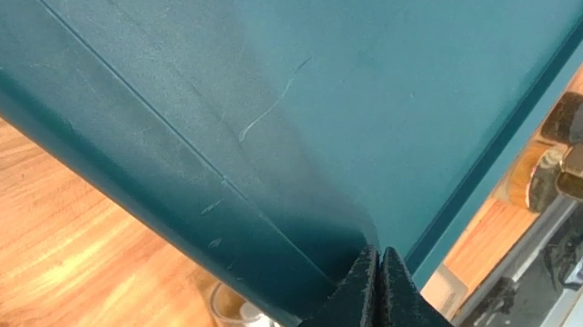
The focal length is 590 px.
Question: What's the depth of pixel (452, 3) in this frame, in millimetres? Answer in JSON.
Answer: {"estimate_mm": 147}

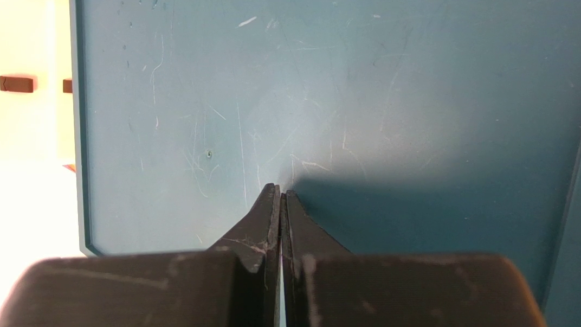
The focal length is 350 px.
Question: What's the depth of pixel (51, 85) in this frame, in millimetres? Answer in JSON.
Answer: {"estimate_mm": 553}

